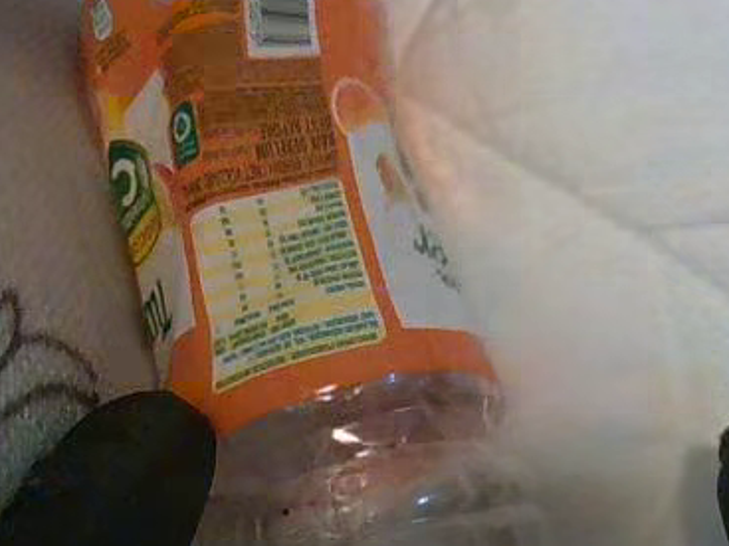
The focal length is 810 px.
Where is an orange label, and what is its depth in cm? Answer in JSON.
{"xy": [296, 272], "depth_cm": 10.8}
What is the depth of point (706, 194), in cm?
12.7
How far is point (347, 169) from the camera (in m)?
0.115
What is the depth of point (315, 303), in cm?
10.6
